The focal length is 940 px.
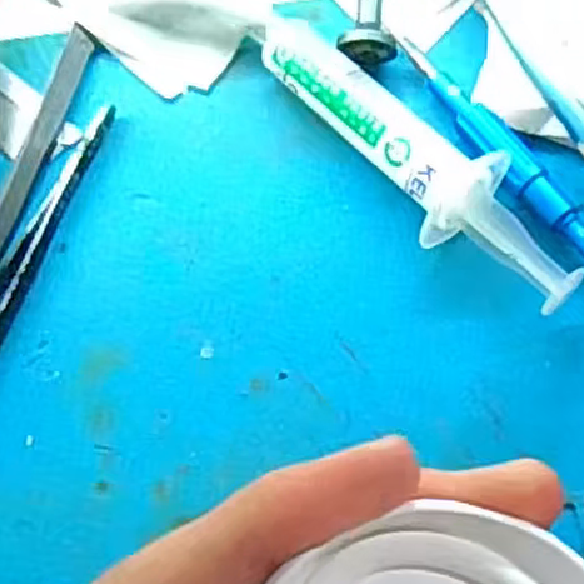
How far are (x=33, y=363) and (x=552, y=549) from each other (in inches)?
6.25

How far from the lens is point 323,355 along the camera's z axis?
0.251 m

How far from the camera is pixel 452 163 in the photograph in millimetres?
246

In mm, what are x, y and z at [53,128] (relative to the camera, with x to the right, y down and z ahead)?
(-68, -48, 280)

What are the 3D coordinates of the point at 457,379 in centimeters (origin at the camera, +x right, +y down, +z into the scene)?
(4.3, 2.3, 24.4)

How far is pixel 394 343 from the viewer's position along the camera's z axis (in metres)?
0.250

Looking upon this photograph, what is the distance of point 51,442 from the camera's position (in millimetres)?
250

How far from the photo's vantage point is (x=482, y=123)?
0.263 m

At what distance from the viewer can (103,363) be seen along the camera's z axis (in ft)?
0.844

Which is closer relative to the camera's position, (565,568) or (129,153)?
(565,568)

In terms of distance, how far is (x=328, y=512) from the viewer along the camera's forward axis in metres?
0.137

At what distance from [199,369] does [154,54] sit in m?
0.100

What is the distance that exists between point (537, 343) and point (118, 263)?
0.116m

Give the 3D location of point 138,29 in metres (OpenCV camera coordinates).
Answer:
(-0.046, -0.080, 0.288)

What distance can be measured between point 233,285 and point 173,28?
8.5cm

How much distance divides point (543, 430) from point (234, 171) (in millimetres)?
113

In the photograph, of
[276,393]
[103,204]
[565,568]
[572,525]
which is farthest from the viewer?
[103,204]

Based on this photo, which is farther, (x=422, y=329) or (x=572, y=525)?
(x=422, y=329)

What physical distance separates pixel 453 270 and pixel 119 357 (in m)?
0.091

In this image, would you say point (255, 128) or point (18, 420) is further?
point (255, 128)

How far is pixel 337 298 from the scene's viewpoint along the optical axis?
0.256m

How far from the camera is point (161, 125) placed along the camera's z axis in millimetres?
282

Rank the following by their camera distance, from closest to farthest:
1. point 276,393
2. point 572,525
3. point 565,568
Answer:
point 565,568 < point 572,525 < point 276,393
